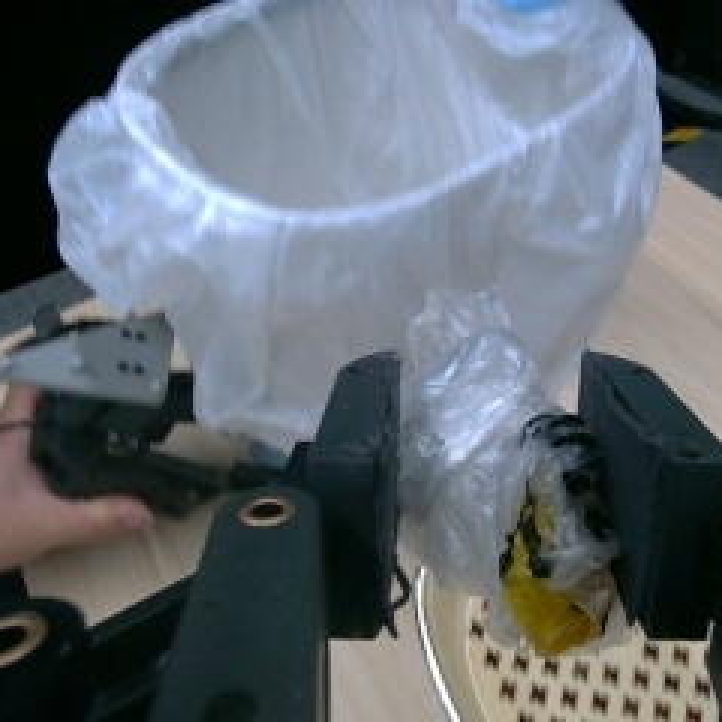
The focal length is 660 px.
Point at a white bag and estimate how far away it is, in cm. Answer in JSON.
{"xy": [332, 157], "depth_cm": 39.5}
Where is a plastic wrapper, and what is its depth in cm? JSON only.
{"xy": [506, 530], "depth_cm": 9.0}
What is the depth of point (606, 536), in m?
0.09
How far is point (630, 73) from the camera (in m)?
0.25
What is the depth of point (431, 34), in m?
0.36
